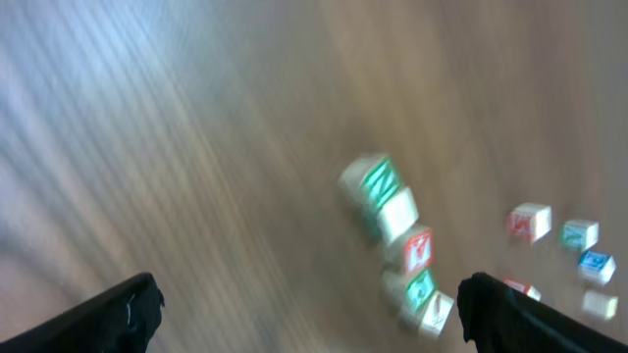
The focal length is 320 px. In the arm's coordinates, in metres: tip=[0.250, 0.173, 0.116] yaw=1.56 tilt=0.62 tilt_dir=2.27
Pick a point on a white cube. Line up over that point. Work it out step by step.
White cube: at (528, 222)
Going straight down, the gripper lands at: (218, 216)
Offset right in the picture ≈ 0.339 m
Offset up in the picture ≈ -0.031 m
Picture right, in the arm's axes = (cos(yaw), sin(yaw)) = (cos(1.56), sin(1.56)) = (0.011, 1.000)
Picture up, in the arm's axes = (-sin(yaw), cos(yaw)) = (-1.000, 0.011)
Move = offset right · picture right + offset up · picture up = 0.339 · (0.011, 1.000) + (-0.031) · (-1.000, 0.011) = (0.035, 0.339) m
Target = tip + move = (0.250, 0.173) + (0.035, 0.339) = (0.285, 0.512) m
Length of the move = √(0.035² + 0.339²) = 0.341 m
Lined up already (within 0.02 m)? 0.341 ≥ 0.02, so no
